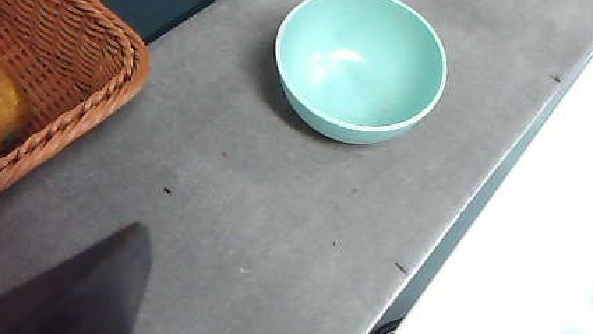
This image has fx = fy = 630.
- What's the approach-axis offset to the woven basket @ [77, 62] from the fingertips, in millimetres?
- 288 mm
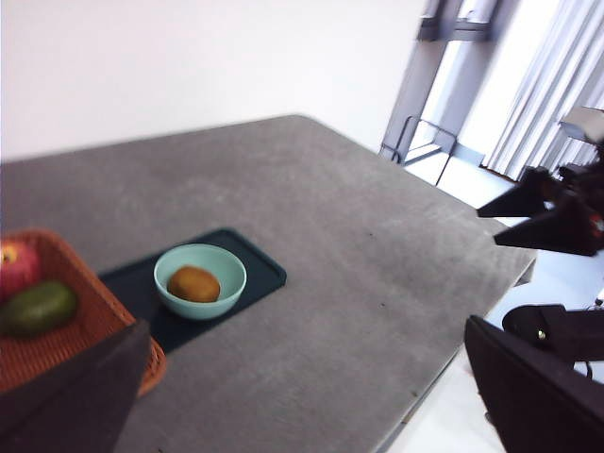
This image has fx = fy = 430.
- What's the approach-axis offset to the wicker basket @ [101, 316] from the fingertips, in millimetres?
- 324 mm
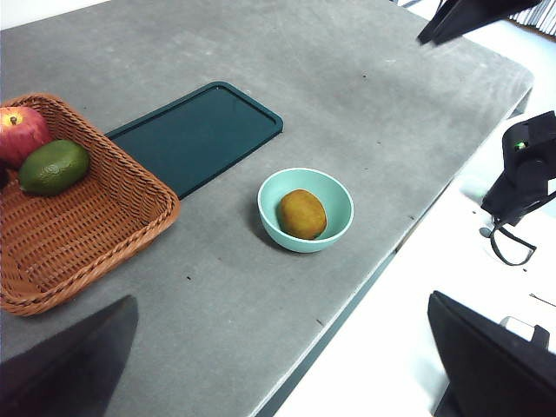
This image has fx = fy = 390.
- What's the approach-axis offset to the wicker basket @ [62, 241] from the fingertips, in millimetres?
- 308 mm
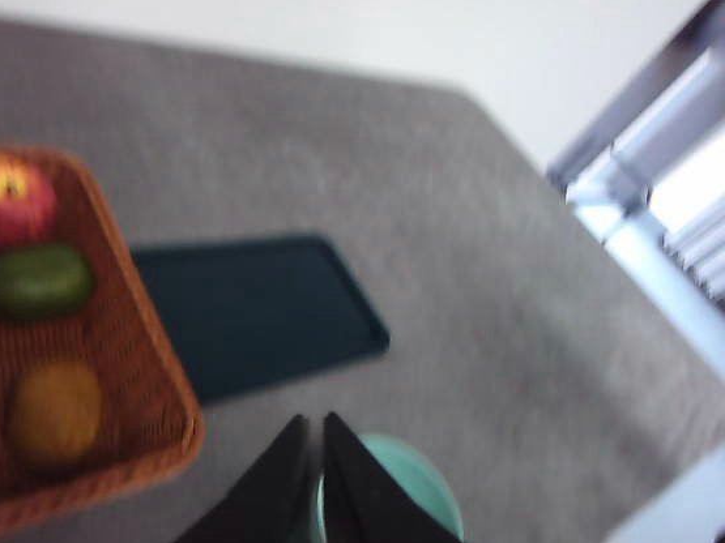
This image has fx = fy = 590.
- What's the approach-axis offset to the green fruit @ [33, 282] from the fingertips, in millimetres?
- 278 mm
